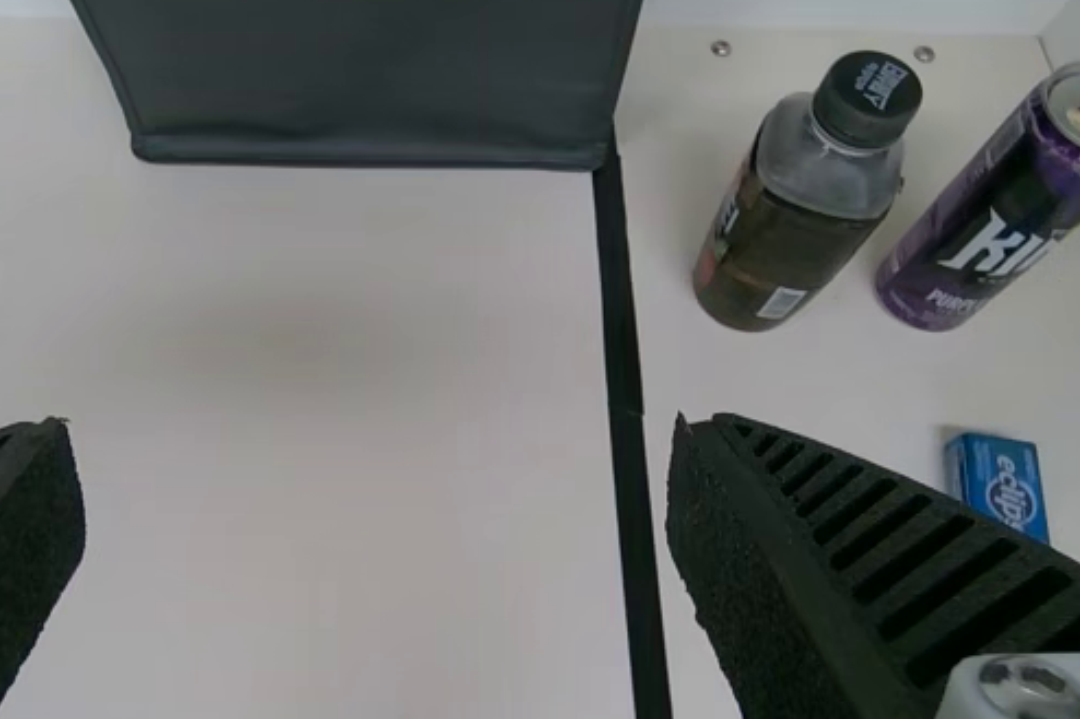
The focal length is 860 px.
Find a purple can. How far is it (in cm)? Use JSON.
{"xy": [1015, 199], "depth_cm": 39.8}
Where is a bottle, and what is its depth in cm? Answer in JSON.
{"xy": [807, 191], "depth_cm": 38.5}
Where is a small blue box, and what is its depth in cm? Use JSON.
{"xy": [998, 486], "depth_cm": 43.6}
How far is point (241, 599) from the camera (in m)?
0.430
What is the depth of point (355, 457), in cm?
46.2
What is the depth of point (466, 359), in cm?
48.7
